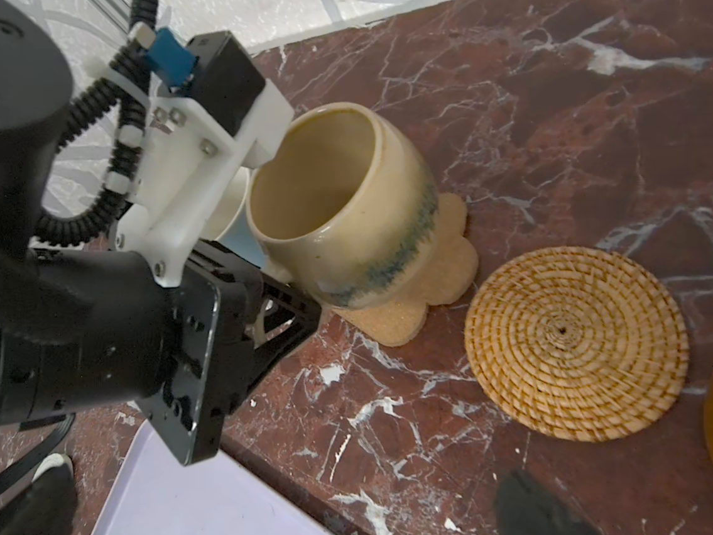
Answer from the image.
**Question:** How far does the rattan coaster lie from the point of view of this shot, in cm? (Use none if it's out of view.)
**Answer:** 27.1 cm

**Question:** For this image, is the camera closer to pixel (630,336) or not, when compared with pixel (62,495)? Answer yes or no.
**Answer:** no

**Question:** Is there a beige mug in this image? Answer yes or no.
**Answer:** yes

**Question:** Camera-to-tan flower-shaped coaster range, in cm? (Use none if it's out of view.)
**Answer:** 32.1 cm

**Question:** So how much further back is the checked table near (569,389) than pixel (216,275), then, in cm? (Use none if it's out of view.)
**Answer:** none

